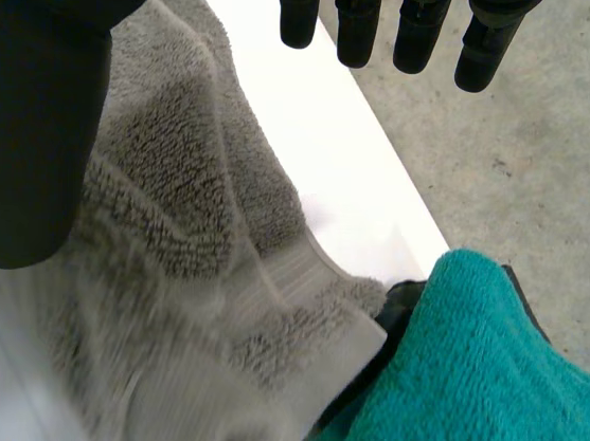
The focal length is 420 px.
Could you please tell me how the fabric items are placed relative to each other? The grey towel is to the left of the teal one, right next to it.
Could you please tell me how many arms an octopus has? An octopus has eight arms.
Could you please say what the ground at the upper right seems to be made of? It seems to be made of concrete.
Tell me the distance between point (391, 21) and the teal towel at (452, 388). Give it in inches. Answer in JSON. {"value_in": 20.9}
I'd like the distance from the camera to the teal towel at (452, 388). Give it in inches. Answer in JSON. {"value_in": 6.4}
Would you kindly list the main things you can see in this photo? I can see a grey towel, a teal towel, a white surface, a speckled grey floor, something black partly under the teal towel, and black gripper parts.
